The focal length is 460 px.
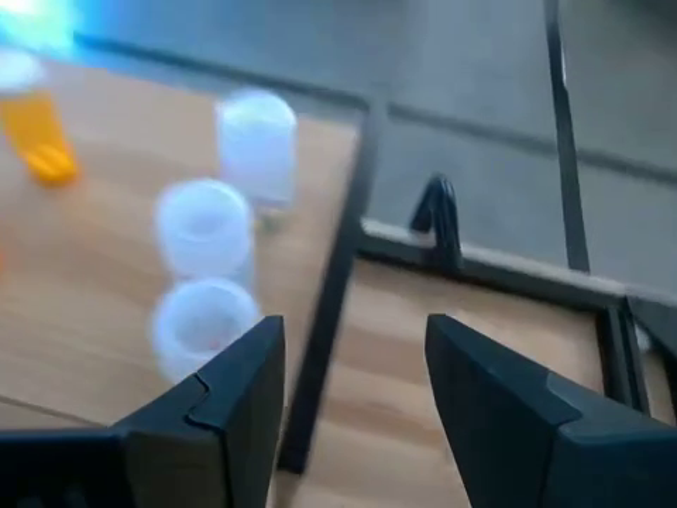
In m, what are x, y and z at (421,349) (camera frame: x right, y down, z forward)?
(0.067, 0.077, 0.374)

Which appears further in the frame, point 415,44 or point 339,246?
point 415,44

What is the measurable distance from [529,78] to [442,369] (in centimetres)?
240.9

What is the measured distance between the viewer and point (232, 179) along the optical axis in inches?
8.04

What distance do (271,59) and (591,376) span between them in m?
1.919

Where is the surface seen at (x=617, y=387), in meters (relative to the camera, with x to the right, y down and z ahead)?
(0.218, 0.104, 0.364)

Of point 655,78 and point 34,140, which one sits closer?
point 34,140

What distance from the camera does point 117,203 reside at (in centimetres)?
22.9

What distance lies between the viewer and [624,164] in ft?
6.255

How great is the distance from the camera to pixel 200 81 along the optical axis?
71.81 inches

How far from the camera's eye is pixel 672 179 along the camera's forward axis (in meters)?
1.894

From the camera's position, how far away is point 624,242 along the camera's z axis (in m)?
1.649

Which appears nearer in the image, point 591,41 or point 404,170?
point 404,170

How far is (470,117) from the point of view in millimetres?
1944

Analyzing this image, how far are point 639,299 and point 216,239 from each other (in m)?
0.397

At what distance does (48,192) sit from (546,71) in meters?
2.463

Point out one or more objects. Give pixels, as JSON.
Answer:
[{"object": "clear bottles", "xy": [205, 227]}]

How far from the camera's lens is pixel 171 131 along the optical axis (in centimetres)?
26.1
